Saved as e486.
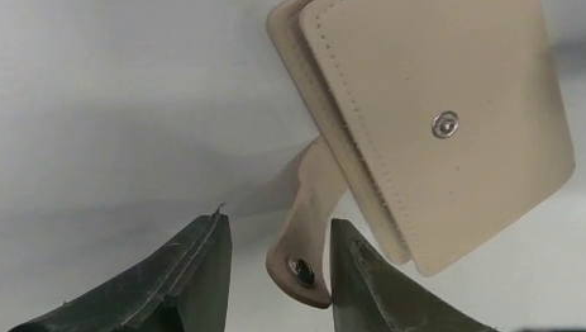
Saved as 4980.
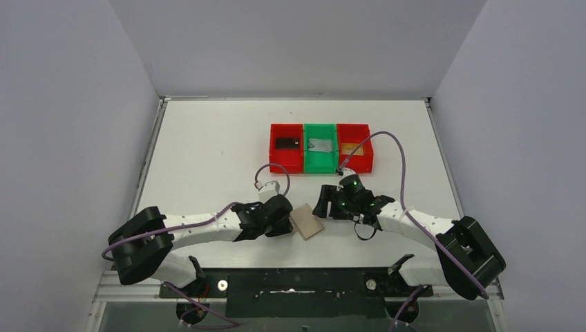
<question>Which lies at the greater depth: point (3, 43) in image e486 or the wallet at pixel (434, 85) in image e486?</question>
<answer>wallet at pixel (434, 85) in image e486</answer>
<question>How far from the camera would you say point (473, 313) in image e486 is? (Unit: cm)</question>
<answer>22.9</answer>
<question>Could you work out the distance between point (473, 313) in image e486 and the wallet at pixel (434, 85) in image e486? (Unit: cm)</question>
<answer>11.4</answer>
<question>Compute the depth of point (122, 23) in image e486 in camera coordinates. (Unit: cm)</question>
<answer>13.5</answer>
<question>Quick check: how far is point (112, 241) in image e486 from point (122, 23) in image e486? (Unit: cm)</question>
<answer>6.0</answer>
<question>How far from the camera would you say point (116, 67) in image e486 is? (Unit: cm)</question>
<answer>13.9</answer>
